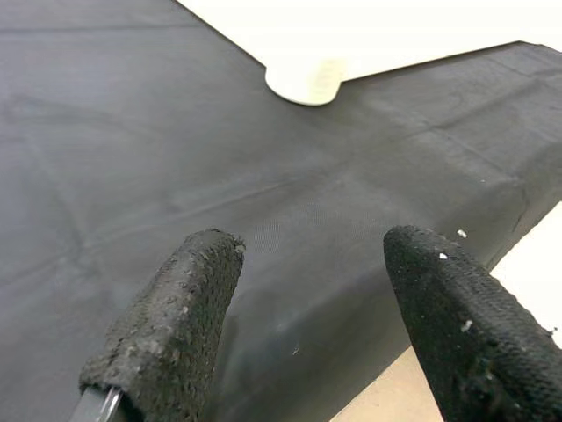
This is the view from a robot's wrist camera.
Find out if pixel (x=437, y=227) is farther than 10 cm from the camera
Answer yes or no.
yes
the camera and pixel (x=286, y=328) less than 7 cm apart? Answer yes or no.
no
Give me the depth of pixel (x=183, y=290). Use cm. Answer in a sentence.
Along the camera's viewing axis, pixel (x=183, y=290) is 6.6 cm out.
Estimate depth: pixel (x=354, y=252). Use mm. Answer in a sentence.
Along the camera's viewing axis, pixel (x=354, y=252) is 179 mm out.
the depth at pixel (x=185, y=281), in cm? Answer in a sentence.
The distance between the lens and pixel (x=185, y=281) is 6.8 cm.
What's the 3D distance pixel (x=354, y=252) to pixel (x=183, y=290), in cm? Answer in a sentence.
The direct distance between pixel (x=354, y=252) and pixel (x=183, y=290) works out to 12.4 cm.
